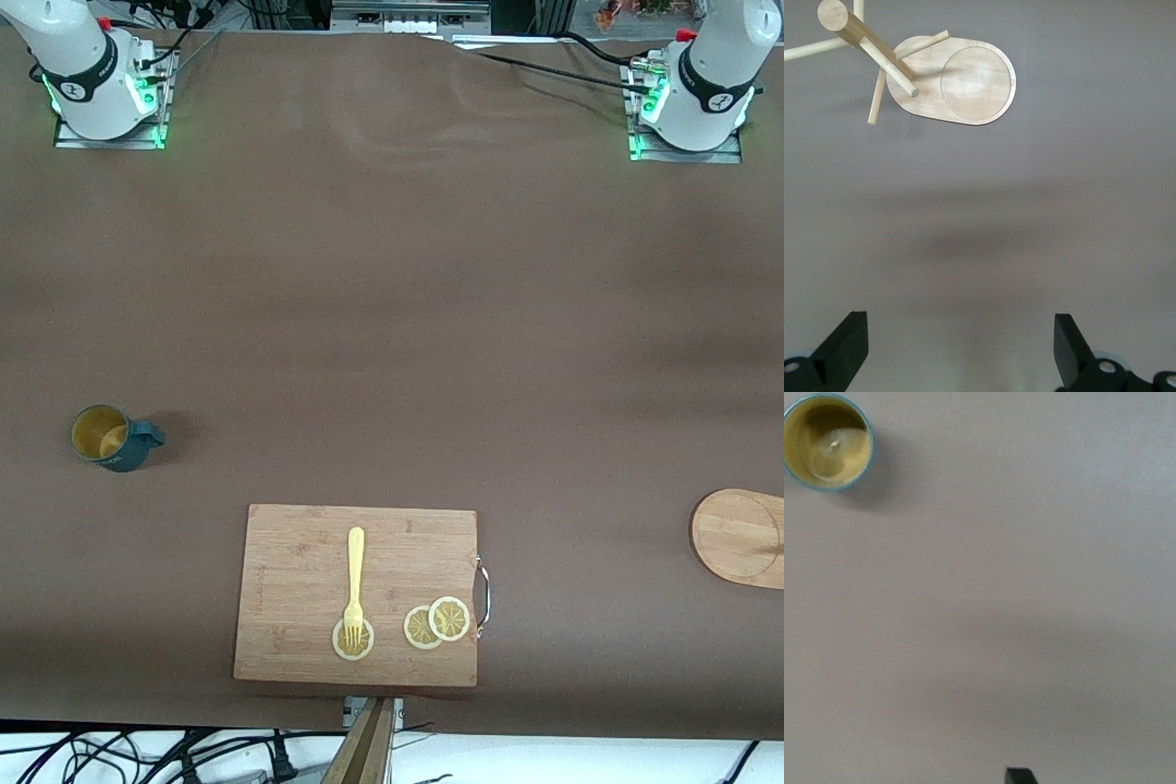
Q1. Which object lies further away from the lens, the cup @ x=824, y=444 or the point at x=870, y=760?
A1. The point at x=870, y=760.

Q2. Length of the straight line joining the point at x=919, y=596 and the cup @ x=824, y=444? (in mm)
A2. 190 mm.

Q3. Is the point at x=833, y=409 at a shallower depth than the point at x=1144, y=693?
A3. Yes.

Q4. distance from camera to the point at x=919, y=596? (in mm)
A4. 567 mm.

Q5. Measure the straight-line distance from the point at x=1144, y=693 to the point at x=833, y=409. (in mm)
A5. 473 mm.

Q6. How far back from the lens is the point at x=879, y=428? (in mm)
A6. 517 mm.

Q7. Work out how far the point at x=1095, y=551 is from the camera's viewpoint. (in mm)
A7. 591 mm.

